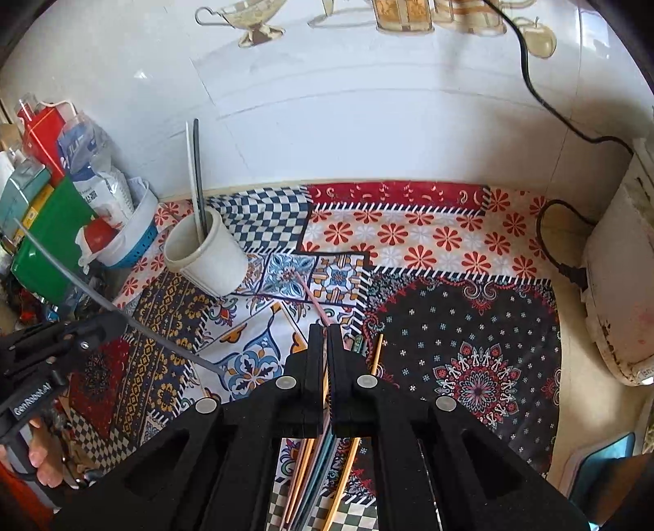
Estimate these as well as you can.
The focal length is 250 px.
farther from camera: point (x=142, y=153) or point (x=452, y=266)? point (x=142, y=153)
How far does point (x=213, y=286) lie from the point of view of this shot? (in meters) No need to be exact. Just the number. 0.31
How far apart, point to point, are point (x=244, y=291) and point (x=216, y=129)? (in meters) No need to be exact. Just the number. 0.24
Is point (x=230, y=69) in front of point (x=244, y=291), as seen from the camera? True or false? true
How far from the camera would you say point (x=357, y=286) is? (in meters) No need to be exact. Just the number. 0.29
